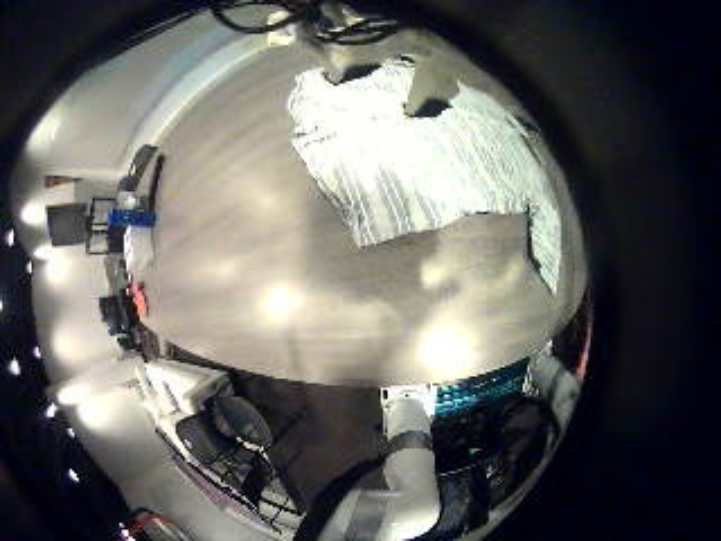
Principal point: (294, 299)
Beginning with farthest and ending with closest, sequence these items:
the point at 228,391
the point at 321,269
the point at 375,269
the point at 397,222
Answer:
the point at 228,391 > the point at 321,269 > the point at 375,269 > the point at 397,222

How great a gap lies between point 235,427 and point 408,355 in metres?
1.45

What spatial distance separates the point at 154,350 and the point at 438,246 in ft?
12.63

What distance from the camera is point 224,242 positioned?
0.39 meters

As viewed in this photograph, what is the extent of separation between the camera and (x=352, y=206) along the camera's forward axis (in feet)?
0.80

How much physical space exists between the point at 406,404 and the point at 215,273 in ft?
1.85

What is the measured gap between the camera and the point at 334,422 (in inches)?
48.02

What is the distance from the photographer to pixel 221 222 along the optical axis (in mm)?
387

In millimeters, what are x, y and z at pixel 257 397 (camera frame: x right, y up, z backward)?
(-367, -1006, -1562)

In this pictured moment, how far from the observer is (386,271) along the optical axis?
247 mm

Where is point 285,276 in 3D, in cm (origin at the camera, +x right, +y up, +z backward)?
(-1.7, 4.7, -32.9)

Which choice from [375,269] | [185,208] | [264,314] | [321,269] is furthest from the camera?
[185,208]

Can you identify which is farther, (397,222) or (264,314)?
(264,314)

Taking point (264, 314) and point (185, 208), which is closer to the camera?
point (264, 314)

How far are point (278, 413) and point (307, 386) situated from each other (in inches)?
21.90

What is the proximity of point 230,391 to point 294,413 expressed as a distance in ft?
2.12

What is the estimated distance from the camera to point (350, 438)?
118.5 cm

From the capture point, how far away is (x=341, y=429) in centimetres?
120.6

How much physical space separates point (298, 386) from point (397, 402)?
1.11 metres

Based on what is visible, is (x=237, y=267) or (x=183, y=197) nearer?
(x=237, y=267)

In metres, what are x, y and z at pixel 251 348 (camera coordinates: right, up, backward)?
(-0.105, -0.119, -0.400)

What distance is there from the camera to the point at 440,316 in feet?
0.71

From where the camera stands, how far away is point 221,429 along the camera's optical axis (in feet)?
3.61
